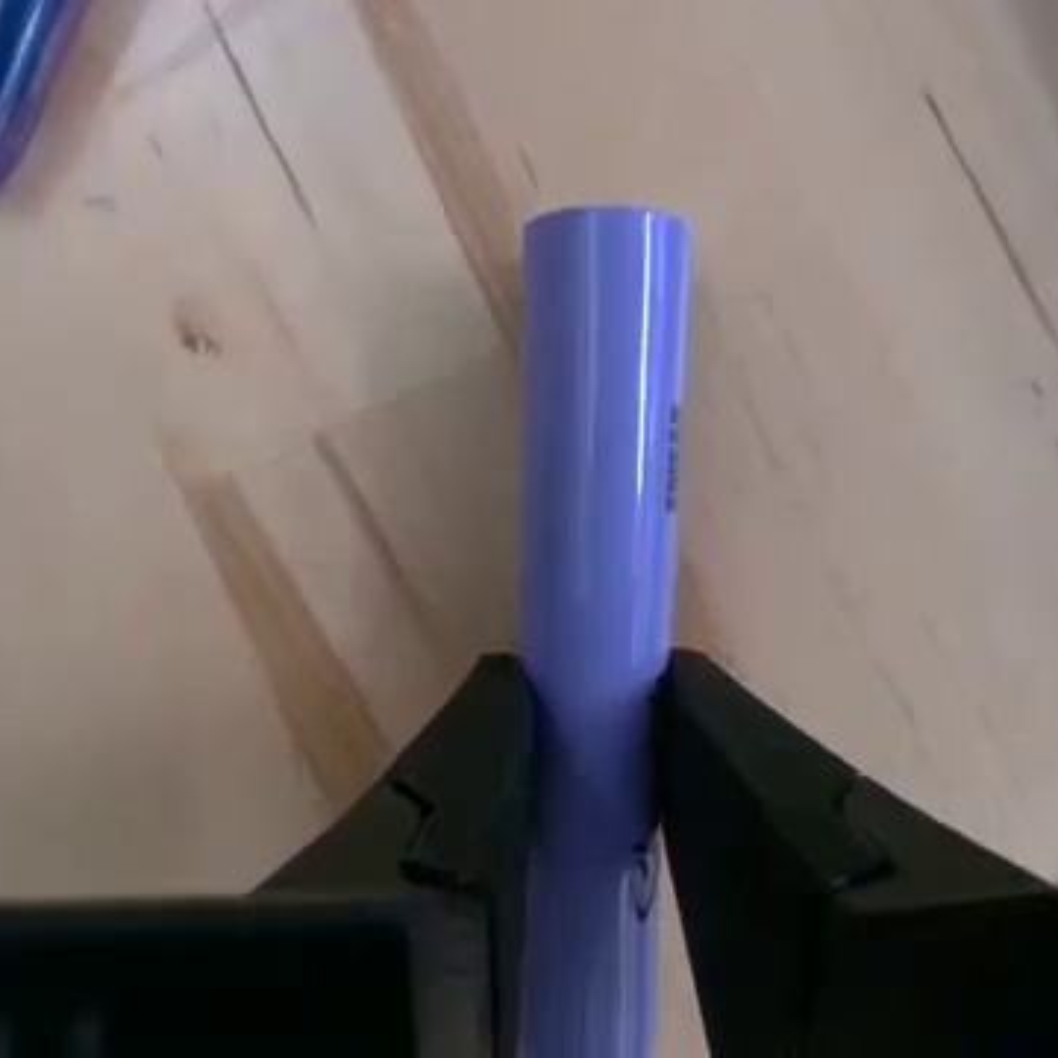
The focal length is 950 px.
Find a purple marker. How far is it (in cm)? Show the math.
Location: (603, 251)
Edges: (521, 631), (670, 632)
Size in pixels = sqrt((670 - 521)**2 + (632 - 631)**2) = 149 px
Actual size ~ 1.5 cm
Distance from the camera = focal length * actual size / size in pixels = 950 * 1.5 / 149 = 9.6 cm
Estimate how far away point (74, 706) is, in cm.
11.7
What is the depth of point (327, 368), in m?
0.12
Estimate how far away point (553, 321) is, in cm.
9.4
